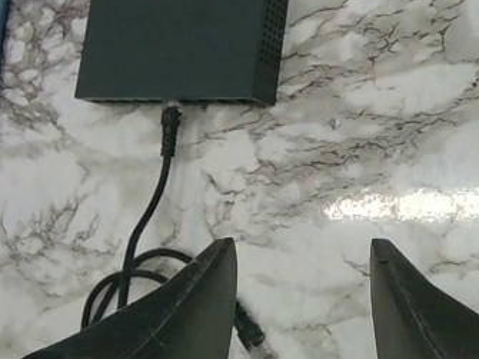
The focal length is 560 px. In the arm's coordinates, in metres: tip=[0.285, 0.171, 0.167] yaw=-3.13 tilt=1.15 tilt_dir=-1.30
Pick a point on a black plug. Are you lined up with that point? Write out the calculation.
Black plug: pixel (169, 119)
Where the gripper would land if it went straight down: (461, 273)
Error right in the image ≈ -0.178 m
Error up in the image ≈ 0.102 m
Image right, in the arm's axes = (cos(yaw), sin(yaw)) = (cos(-3.13), sin(-3.13)) = (-1.000, -0.012)
Image up, in the arm's axes = (-sin(yaw), cos(yaw)) = (0.012, -1.000)
Move = error right · image right + error up · image up = -0.178 · (-1.000, -0.012) + 0.102 · (0.012, -1.000) = (0.179, -0.100) m
Target = tip + move = (0.285, 0.171) + (0.179, -0.100) = (0.464, 0.071) m
Distance to move = √(0.179² + (-0.100)²) = 0.205 m
Lined up (within 0.02 m)? 0.205 ≥ 0.02, so no
